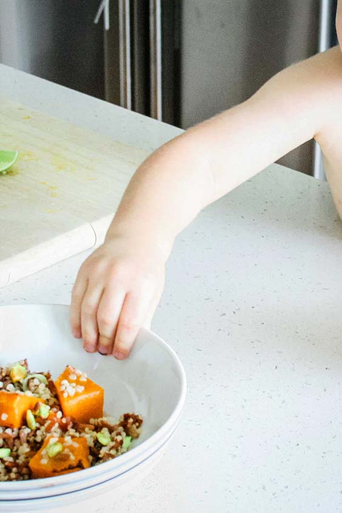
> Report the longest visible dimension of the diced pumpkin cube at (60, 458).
about 1.5 inches
